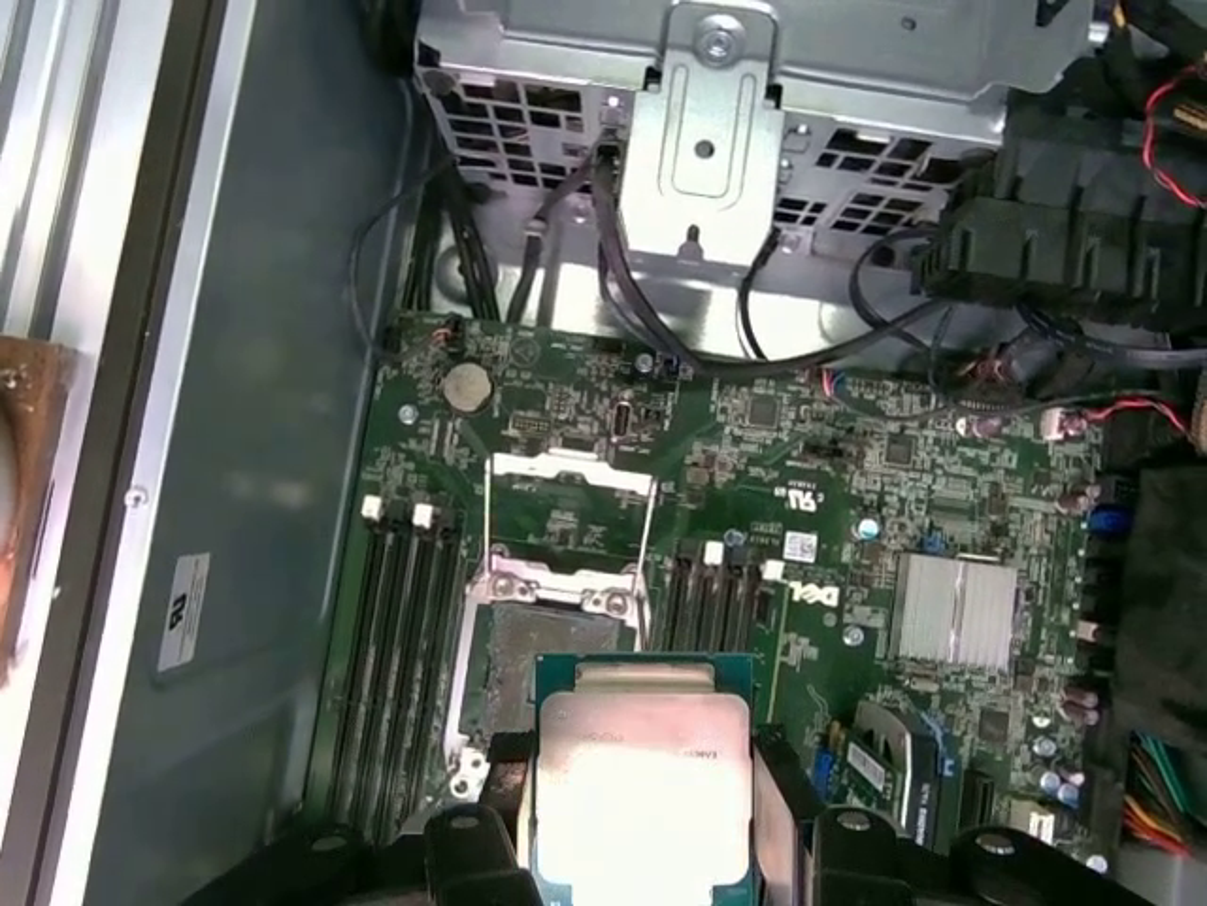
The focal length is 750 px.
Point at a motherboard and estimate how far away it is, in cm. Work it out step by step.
Position in the image: (568, 495)
Opposite edges: (340, 575), (1077, 600)
Size in the image = sqrt((1077 - 340)^2 + (600 - 575)^2) = 737 px
Real size ≈ 30.3 cm
Depth = focal length * real size / size in the image = 750 * 30.3 / 737 = 30.8 cm
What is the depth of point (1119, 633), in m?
0.279
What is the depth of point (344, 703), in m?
0.299
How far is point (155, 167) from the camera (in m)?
0.165
